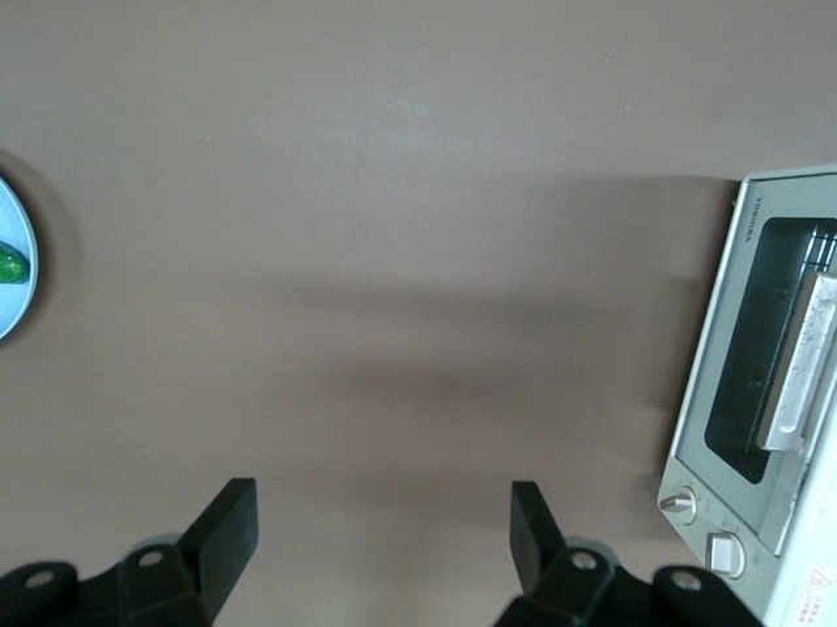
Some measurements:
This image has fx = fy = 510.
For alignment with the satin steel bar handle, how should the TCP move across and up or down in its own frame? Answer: The offset is 283 millimeters right and 15 millimeters up.
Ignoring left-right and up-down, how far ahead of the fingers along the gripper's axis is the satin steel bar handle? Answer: I'd say 202 millimeters.
